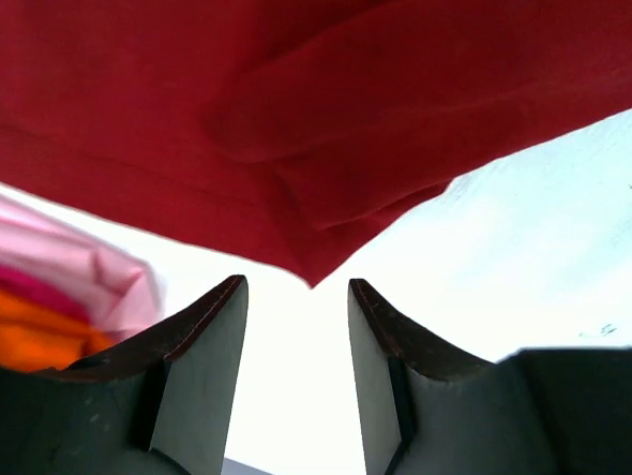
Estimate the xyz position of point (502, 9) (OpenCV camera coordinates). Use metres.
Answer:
(0.055, -0.068, 0.123)

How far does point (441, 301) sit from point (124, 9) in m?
0.188

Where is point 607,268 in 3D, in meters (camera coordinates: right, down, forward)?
(0.132, 0.014, 0.189)

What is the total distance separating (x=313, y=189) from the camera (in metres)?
0.172

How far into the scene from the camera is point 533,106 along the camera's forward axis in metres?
0.141

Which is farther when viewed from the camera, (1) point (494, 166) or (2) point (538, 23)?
(1) point (494, 166)

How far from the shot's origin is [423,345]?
3.38 inches

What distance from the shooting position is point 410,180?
0.159 meters

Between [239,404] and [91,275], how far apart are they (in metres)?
0.147

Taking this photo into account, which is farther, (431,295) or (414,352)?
(431,295)

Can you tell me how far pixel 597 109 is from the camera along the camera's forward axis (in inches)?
5.61

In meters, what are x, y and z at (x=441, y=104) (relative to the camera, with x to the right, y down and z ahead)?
(0.041, -0.043, 0.136)

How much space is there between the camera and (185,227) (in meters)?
0.205

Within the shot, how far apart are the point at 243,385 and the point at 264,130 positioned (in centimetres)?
19.9

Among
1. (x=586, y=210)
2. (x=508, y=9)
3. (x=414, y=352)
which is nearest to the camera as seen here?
(x=414, y=352)

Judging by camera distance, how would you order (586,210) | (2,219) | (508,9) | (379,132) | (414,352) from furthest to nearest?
1. (2,219)
2. (586,210)
3. (379,132)
4. (508,9)
5. (414,352)

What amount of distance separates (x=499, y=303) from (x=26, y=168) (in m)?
0.239

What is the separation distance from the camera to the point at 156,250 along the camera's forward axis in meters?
0.221

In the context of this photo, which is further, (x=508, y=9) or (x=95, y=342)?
(x=95, y=342)

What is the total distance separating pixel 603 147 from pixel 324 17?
0.114 metres

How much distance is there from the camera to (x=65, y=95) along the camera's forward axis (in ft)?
0.558

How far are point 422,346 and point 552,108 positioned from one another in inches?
4.12

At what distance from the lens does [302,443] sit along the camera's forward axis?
0.328 meters
